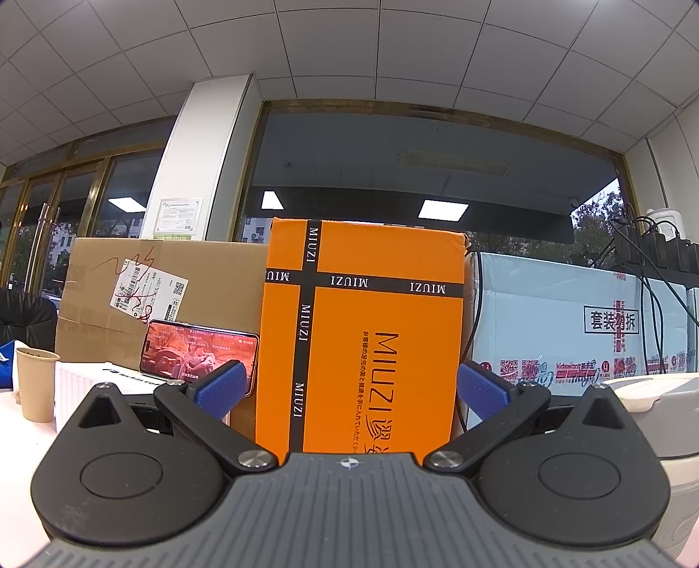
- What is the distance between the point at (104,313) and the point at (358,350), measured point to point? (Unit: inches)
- 15.9 in
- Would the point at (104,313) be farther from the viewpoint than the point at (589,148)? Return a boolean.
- false
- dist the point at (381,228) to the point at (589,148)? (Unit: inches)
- 126.4 in
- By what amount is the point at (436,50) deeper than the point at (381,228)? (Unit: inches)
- 53.6 in
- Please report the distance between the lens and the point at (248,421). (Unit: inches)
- 15.0 in
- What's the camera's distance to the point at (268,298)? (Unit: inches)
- 13.1 in
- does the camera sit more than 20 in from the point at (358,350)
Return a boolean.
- false
